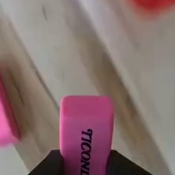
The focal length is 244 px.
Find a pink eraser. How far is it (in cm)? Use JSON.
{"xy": [83, 147], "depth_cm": 9.3}
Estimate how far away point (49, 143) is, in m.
0.169
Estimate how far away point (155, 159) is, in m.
0.156
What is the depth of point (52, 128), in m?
0.167
